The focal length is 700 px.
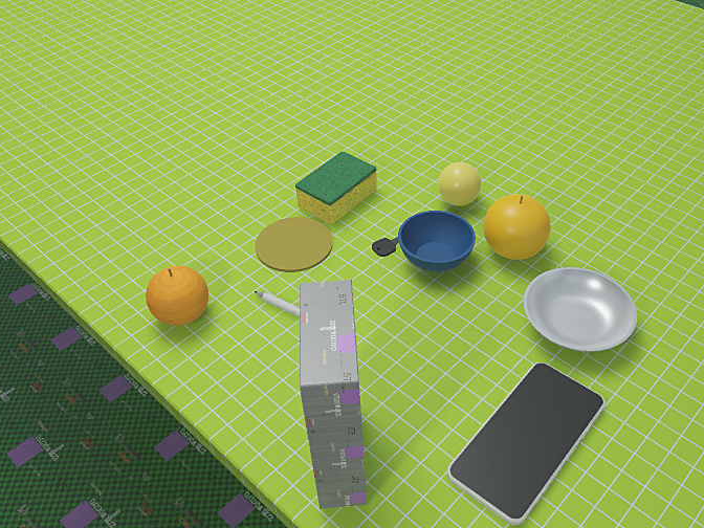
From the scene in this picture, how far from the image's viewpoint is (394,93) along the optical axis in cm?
103.0

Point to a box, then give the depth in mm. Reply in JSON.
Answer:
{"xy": [332, 392], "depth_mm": 466}

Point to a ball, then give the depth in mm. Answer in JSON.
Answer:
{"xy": [459, 183], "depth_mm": 807}

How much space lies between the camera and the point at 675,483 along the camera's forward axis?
1.895 ft

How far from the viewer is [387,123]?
97.6cm

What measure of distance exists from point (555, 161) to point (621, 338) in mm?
315

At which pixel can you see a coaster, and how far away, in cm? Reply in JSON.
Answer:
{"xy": [293, 244], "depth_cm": 80.2}

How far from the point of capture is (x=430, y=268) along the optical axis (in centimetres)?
74.1

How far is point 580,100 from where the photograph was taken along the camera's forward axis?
1000mm

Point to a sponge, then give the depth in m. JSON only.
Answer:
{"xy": [336, 187], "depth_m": 0.823}

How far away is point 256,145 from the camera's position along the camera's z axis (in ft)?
3.12

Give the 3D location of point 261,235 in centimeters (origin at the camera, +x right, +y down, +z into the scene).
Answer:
(-10.4, -3.3, 81.6)

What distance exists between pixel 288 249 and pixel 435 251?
16.5 cm

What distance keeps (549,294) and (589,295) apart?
42 millimetres

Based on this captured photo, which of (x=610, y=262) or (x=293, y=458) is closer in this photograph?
(x=293, y=458)

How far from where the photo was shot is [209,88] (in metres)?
1.06

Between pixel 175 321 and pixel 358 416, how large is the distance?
283 millimetres

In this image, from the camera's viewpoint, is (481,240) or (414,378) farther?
(481,240)

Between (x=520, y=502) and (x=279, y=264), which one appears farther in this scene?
(x=279, y=264)

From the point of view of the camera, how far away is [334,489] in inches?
21.98

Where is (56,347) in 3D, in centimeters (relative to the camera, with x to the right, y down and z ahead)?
(-72.7, 20.5, 177.7)
